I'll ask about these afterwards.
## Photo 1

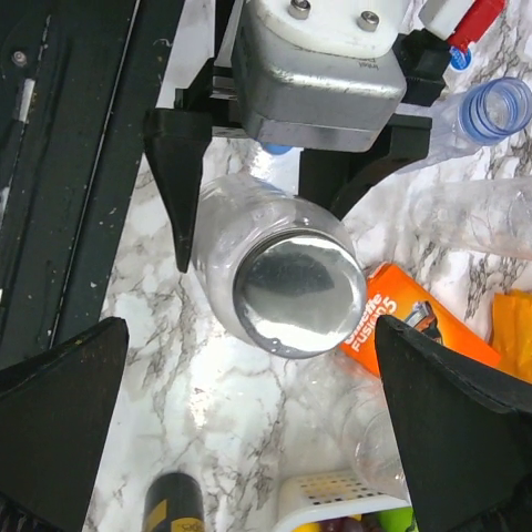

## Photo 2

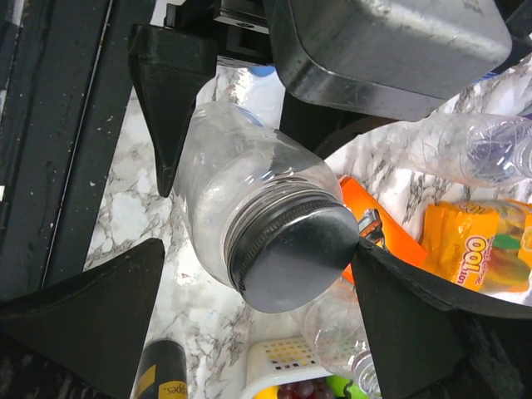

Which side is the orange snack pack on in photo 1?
right

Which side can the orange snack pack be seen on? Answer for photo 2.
right

